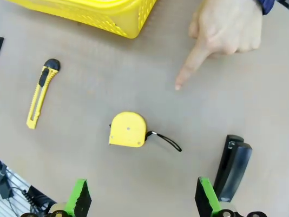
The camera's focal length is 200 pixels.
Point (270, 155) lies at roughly 31.4 cm from the camera.
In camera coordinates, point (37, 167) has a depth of 35.7 cm.
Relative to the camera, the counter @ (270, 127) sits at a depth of 31.5 cm.
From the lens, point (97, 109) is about 34.4 cm away.
